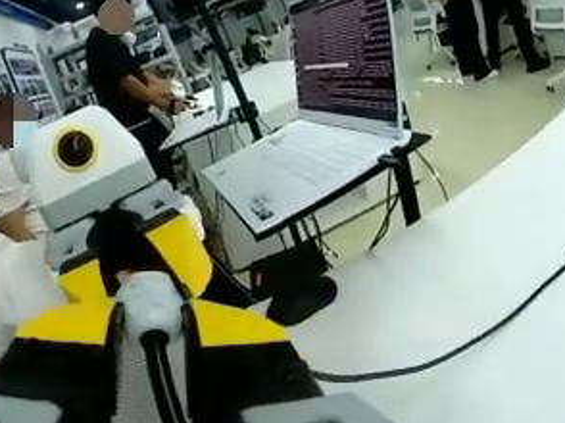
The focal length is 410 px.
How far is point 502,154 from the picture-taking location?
7.147 ft

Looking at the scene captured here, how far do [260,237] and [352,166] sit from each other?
0.167 meters

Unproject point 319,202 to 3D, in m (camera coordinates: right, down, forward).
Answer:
(0.049, -0.010, 0.527)

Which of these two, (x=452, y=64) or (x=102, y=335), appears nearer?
(x=102, y=335)

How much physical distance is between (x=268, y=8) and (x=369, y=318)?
4.694 metres

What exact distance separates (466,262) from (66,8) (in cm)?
542.7

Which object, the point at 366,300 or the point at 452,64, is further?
the point at 452,64

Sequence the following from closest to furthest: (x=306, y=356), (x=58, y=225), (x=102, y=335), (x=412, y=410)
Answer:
(x=102, y=335) < (x=58, y=225) < (x=412, y=410) < (x=306, y=356)

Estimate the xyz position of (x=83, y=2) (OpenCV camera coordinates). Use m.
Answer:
(-2.448, -2.634, 4.190)

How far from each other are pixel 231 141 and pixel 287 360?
176.1cm

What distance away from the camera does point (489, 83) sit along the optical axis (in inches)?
127.69

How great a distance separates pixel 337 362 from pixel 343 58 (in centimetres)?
46.4

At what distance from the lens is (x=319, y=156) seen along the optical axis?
63.9 centimetres

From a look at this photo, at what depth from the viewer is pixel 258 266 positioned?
1.966 m

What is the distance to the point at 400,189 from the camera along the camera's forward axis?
78.4 cm

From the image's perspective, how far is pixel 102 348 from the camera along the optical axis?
0.082m

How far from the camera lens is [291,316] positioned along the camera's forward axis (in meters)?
0.547

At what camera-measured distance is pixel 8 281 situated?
0.892ft

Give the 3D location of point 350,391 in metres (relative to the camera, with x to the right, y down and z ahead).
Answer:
(0.085, 0.195, 0.410)

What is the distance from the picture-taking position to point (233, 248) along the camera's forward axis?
2.103 meters

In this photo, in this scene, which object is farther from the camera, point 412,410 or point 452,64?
point 452,64

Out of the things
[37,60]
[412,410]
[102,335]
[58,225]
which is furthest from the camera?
[37,60]

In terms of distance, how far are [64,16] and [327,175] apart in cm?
522.1
